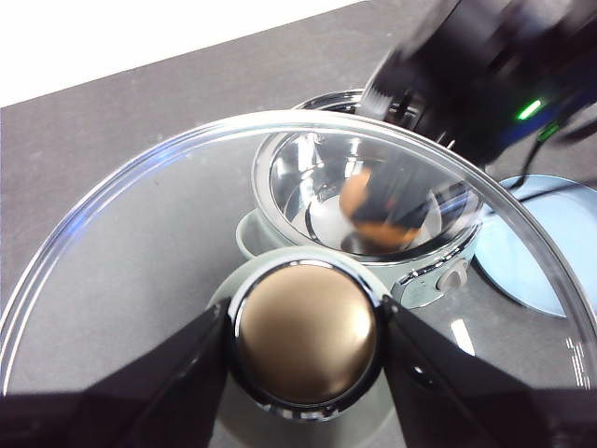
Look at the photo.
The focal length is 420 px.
So how much further back is point x=2, y=257 than the steamer at x=280, y=187, then? Roughly is fine. Say it as you would aloud. four inches
Could you estimate how far point x=108, y=351 is from the camera? Roughly is fine. Say it as you would aloud. nineteen inches
How far are point x=2, y=257 and the steamer at x=280, y=187 from each other? Roughly is fine. Say it as you would aloud. fifteen inches
What is the Euclidean distance between the plate at x=522, y=261 and point x=285, y=93? Roughly is fine. Say it as you would aloud. eighteen inches
Give me the range from the camera to the plate at x=522, y=261. Roughly is fine. Say it as you would aloud. twenty inches
Estimate, in the real 3D scene, the distance from point x=492, y=296 to point x=108, y=351. Roughly is fine. Say it as you would aloud. seventeen inches
Of point x=285, y=93 and point x=492, y=296, which lies nearer to the camera? point x=492, y=296
